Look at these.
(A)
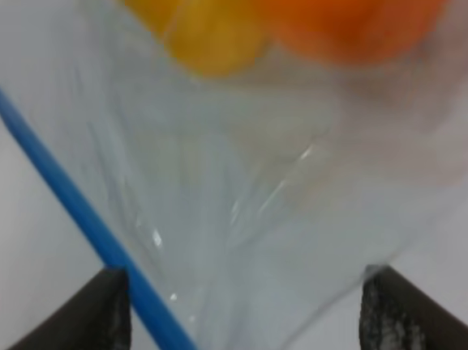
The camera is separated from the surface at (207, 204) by 10.8 in.
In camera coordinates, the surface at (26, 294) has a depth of 14.3 in.
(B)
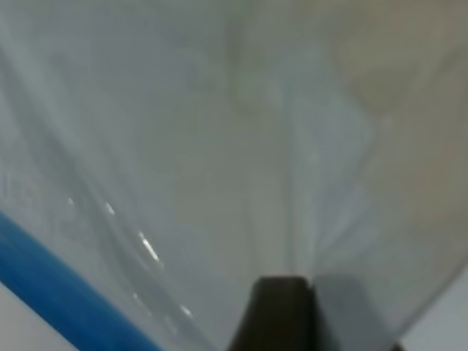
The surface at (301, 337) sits 3.9 in from the camera.
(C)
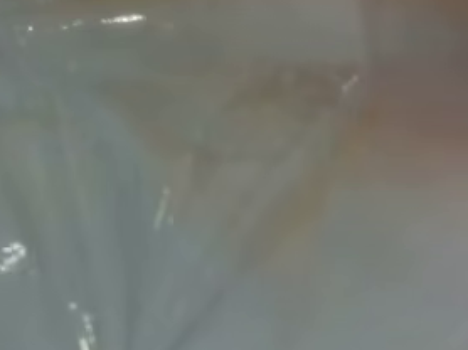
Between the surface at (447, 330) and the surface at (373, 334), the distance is 0.6 in.
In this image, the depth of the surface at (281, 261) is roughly 8.2 in.
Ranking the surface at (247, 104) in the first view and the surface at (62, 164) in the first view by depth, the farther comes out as the surface at (62, 164) in the first view.
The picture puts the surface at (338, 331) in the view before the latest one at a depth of 4.0 in.
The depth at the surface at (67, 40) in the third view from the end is 14.3 in.
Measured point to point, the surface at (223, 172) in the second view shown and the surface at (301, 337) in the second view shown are 6.6 in apart.
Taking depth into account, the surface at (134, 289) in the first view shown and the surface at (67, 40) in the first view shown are 7.6 in apart.
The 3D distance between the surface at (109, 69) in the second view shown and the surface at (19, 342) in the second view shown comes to 5.3 in.
